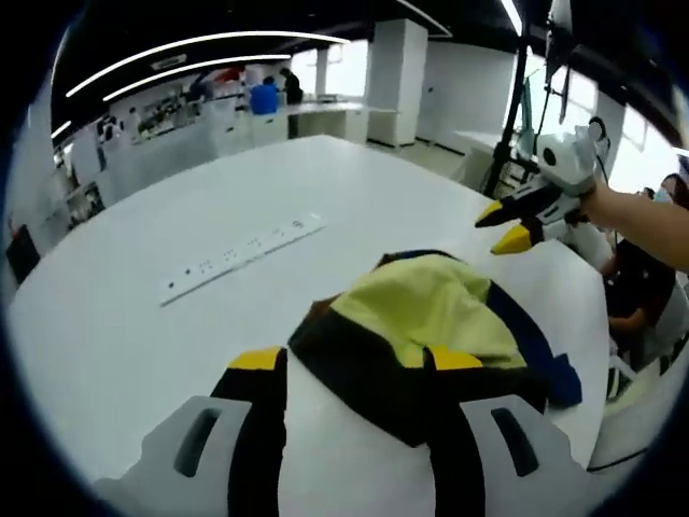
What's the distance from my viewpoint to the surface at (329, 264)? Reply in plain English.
Close to 312 millimetres.
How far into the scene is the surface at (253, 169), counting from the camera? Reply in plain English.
582 millimetres or so.
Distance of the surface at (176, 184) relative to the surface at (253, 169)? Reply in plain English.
Straight line: 262 millimetres.
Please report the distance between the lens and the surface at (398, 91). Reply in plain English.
It's 3113 millimetres away.
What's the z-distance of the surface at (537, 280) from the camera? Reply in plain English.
Roughly 310 millimetres from the viewpoint.
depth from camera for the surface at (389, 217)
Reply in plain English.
Close to 420 millimetres.
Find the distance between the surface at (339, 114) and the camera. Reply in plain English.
2490 millimetres, roughly.
